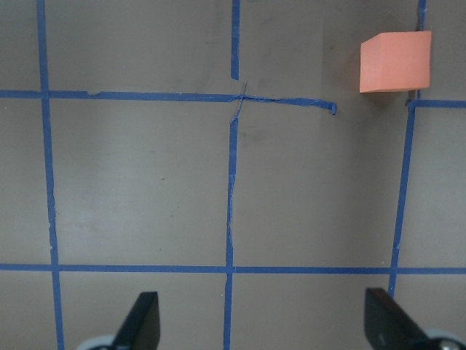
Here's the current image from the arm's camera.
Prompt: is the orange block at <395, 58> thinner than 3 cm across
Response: No

